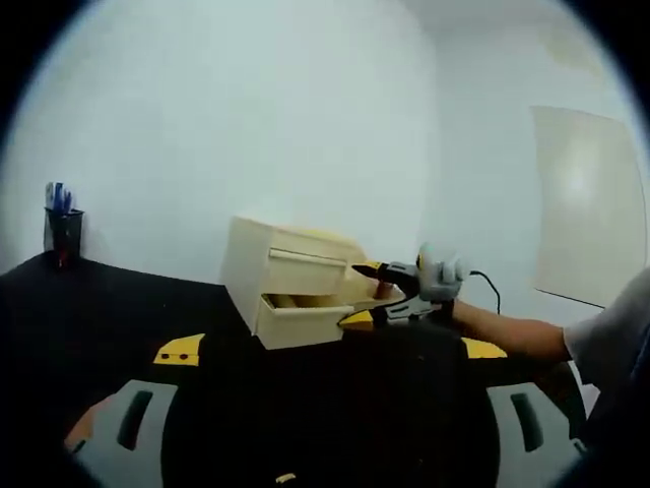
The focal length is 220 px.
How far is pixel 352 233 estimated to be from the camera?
0.624 meters

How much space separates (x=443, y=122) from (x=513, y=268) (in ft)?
2.367

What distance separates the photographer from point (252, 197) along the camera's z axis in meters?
0.430

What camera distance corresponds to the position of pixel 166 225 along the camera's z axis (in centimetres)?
32.6

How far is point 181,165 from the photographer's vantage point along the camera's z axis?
323 millimetres

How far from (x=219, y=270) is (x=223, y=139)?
273 mm

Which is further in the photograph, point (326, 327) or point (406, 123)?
point (406, 123)

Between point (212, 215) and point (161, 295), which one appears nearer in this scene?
point (161, 295)

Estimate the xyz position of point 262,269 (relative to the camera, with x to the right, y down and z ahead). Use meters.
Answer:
(-0.082, 0.032, 0.253)

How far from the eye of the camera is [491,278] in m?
0.620

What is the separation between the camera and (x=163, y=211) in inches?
12.50

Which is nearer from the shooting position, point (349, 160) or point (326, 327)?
point (326, 327)

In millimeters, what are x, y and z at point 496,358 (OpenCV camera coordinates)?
(78, 53, 67)

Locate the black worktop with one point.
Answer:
(112, 315)

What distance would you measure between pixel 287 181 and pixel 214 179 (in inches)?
6.60

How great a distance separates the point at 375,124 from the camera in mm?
609

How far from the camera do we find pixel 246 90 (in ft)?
1.188

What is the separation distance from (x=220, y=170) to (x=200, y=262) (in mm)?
192
